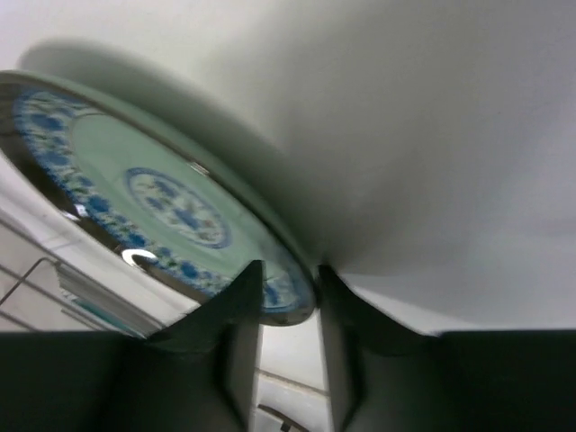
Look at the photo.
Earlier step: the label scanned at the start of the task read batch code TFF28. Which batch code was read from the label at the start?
TFF28

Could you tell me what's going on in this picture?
A dark two-fingered gripper is at the edge of a pale green plate with blue floral decoration, above a white surface with metal wires at the lower left.

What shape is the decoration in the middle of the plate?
Round

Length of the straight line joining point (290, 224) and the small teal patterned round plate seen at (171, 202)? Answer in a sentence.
The Euclidean distance from point (290, 224) to the small teal patterned round plate seen at (171, 202) measures 5.3 centimetres.

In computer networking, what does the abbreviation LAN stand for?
Local area network

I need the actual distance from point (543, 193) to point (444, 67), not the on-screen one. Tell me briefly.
Between point (543, 193) and point (444, 67), the distance is 3.5 centimetres.

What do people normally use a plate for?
Serving or eating food

